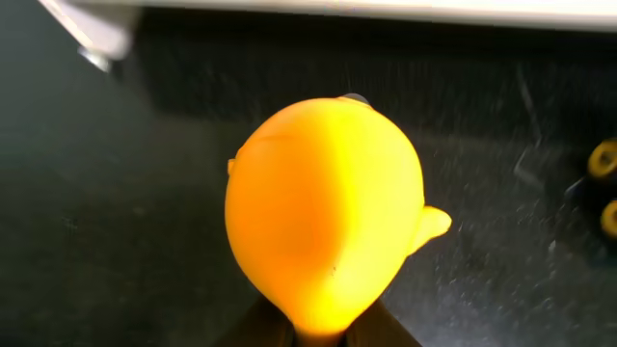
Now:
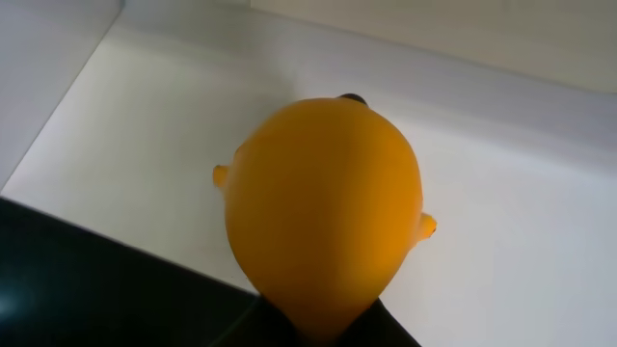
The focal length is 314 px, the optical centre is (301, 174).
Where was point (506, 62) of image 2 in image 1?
out of view
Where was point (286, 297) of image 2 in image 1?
on the gripper
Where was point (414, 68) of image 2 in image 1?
out of view
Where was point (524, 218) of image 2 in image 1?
out of view
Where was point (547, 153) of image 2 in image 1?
out of view
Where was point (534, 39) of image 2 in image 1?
out of view
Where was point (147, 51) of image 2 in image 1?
out of view
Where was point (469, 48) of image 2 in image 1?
out of view
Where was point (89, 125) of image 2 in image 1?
out of view
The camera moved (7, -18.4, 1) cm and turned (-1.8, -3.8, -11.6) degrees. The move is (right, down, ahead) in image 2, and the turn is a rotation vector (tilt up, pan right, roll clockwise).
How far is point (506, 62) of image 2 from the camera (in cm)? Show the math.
Same point in image 1: out of view, so can't triangulate
Estimated depth ≈ 20.8 cm
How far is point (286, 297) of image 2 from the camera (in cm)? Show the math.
Same point in image 1: it moves with the camera, so can't triangulate
Estimated depth ≈ 7.0 cm
